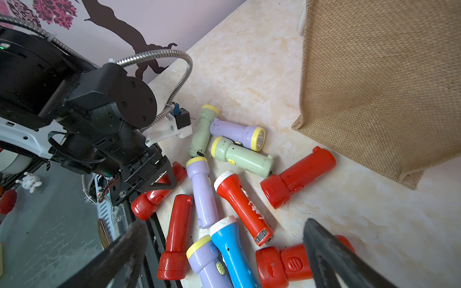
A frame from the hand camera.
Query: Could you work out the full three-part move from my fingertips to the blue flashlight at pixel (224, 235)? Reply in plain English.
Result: The fingertips will meet the blue flashlight at pixel (224, 235) after a gripper-frame move of 0.1 cm left, 14.4 cm down and 9.5 cm forward.
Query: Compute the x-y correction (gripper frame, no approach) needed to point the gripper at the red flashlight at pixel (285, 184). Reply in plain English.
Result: In the gripper's frame, pointing the fingers straight at the red flashlight at pixel (285, 184) calls for a shift of 9.4 cm right and 8.5 cm down.
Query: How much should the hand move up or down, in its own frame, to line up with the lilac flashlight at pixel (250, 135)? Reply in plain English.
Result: The TCP, moving up or down in the gripper's own frame to center on the lilac flashlight at pixel (250, 135), needs to go 4.5 cm down.
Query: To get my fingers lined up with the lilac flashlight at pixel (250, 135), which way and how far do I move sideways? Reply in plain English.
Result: The lateral offset of the lilac flashlight at pixel (250, 135) from the gripper fingertips is 4.7 cm right.
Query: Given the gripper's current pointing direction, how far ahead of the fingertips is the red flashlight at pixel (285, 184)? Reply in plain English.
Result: The along-axis distance from the fingertips to the red flashlight at pixel (285, 184) works out to 13.5 cm.
